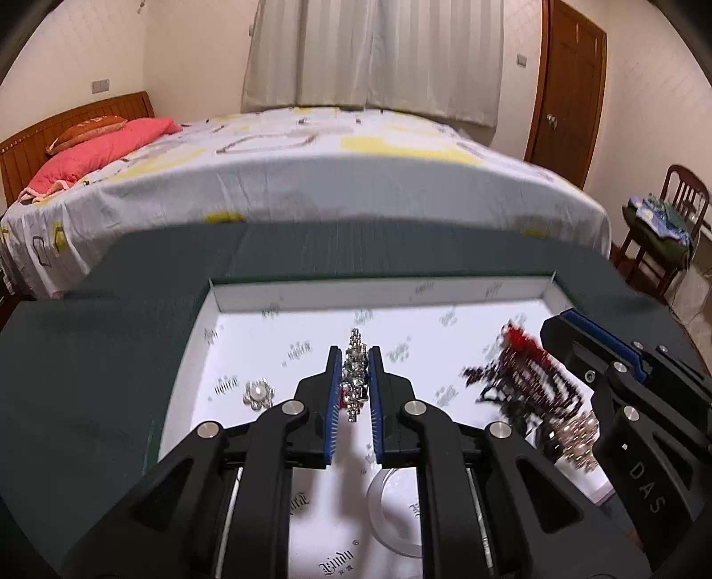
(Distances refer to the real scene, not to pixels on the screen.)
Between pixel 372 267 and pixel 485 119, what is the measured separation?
5.997 ft

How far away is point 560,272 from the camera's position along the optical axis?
1.004ft

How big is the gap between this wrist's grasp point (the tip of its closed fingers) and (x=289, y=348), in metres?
0.080

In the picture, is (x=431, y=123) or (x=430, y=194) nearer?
(x=430, y=194)

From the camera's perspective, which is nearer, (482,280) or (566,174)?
(482,280)

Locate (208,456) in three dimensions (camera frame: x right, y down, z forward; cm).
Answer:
(-3.8, 4.4, 5.4)

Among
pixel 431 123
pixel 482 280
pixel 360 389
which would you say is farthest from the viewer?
pixel 431 123

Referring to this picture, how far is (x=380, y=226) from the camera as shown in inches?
15.63

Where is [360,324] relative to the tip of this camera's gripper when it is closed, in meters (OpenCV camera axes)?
(0.004, -0.006, 0.086)

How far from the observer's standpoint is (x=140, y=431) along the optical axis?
12.5 cm

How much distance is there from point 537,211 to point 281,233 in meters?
0.458

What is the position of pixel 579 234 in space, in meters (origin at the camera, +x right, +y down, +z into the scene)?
(0.495, -0.117, 0.447)

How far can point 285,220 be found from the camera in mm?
415

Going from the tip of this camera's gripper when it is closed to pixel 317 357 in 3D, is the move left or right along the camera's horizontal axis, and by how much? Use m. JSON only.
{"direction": "left", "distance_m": 0.027}

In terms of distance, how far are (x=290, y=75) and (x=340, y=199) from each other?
4.988 ft

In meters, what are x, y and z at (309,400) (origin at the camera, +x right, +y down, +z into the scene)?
(-0.015, 0.038, 0.086)

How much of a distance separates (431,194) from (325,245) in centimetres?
19.7

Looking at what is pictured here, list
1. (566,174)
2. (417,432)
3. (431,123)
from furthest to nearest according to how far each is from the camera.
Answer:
(566,174) → (431,123) → (417,432)

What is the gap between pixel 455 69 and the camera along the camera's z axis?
123.2cm

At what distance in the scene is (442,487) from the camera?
0.047 metres

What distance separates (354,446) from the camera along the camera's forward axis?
0.141m

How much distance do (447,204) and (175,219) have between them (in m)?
0.474

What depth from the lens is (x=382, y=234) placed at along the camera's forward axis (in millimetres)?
375

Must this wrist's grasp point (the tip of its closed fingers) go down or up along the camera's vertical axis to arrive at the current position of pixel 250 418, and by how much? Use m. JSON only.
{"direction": "down", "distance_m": 0.047}

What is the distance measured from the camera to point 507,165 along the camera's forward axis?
48.3cm

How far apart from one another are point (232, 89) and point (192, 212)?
5.285 ft
